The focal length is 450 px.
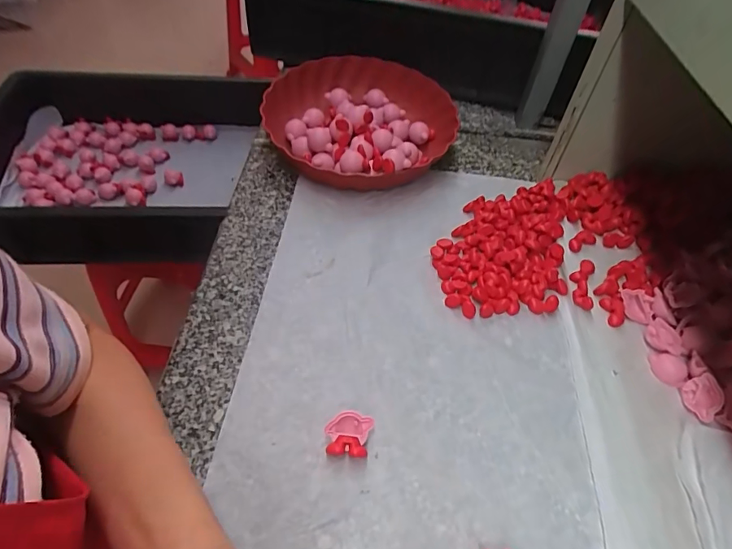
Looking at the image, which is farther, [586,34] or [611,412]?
[586,34]

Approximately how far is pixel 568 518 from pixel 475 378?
0.12 meters

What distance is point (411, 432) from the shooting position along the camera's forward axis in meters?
0.37

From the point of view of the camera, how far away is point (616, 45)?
447 millimetres

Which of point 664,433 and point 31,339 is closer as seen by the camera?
point 31,339

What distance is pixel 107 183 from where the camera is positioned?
853mm

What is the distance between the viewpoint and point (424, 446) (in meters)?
0.37

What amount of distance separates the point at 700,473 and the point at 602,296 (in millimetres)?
169

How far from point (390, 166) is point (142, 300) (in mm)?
839

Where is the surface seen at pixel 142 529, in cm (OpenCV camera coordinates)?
(-11.7, 13.4, 23.8)

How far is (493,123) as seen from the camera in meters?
0.66

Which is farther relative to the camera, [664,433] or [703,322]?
[703,322]

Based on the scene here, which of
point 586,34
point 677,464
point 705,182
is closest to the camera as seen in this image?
point 677,464

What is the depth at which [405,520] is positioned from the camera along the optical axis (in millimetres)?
334

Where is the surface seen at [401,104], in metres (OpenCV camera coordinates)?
(0.051, -0.244, 0.650)

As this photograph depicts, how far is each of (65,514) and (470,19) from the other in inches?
24.87

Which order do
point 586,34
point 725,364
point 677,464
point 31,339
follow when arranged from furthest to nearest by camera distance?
point 586,34
point 725,364
point 677,464
point 31,339

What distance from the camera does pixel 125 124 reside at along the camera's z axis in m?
0.97

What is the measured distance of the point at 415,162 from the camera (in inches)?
20.78

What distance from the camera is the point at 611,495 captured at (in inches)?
13.73

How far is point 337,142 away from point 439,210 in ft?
0.50

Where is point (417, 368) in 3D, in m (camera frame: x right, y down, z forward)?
(0.046, 0.084, 0.407)

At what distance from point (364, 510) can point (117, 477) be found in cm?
17.0
